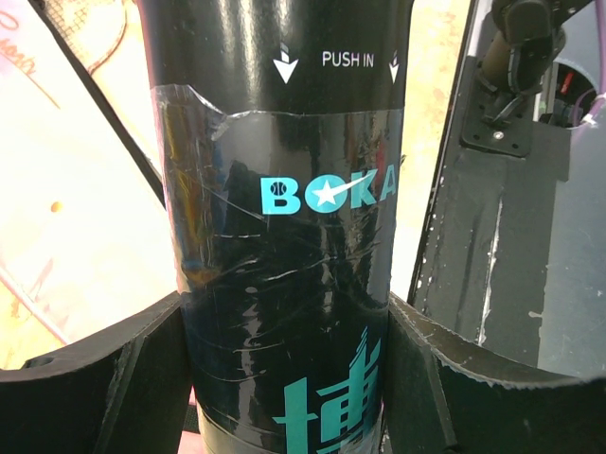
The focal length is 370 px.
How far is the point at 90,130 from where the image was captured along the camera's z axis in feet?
1.27

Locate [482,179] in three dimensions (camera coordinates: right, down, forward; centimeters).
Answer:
(17.8, -5.2, 37.7)

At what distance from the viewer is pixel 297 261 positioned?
3.24 inches

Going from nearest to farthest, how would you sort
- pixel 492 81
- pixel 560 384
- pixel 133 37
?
pixel 560 384, pixel 492 81, pixel 133 37

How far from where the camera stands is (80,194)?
0.36m

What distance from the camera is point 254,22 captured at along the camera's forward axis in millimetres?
67

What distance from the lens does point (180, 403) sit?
111 mm

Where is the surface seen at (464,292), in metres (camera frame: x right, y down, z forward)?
(0.142, 0.057, 0.336)

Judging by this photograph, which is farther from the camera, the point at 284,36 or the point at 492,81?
the point at 492,81

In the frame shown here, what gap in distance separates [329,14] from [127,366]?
3.20 inches

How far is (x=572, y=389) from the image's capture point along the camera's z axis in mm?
41

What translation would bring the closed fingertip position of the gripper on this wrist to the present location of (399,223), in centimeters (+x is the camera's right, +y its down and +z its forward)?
(9.8, -3.1, 22.0)

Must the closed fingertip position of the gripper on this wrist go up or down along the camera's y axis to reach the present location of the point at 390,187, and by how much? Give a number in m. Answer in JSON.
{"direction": "up", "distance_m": 0.035}

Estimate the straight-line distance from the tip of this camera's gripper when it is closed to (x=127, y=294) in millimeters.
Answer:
234

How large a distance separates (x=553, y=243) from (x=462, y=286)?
0.328ft

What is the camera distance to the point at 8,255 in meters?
0.35

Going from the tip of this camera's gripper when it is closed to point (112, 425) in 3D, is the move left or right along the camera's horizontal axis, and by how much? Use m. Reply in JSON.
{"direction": "left", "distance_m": 0.031}

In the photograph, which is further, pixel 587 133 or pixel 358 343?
pixel 587 133

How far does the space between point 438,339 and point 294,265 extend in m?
0.04

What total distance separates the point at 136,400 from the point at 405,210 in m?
0.33

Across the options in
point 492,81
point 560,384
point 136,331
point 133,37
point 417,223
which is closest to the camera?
point 560,384

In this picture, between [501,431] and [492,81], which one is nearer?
[501,431]

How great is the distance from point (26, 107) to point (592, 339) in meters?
0.61

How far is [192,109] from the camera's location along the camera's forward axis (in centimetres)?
7.6

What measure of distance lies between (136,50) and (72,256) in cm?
27.2

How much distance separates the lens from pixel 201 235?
0.280 feet

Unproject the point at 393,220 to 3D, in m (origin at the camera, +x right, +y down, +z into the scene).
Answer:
(0.022, -0.002, 0.098)
